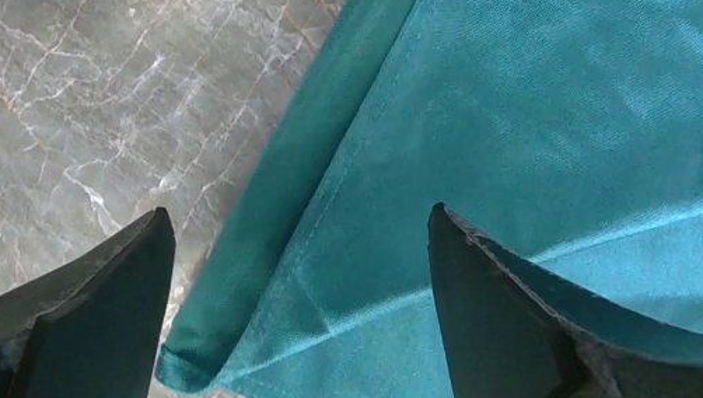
Does the gap between the lens and the surface at (42, 149) exceed 9 centimeters?
Answer: yes
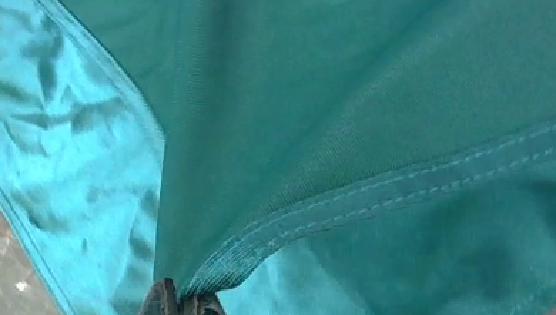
Does the gap between the lens and the surface at (230, 205) exceed 21 centimeters?
Answer: no
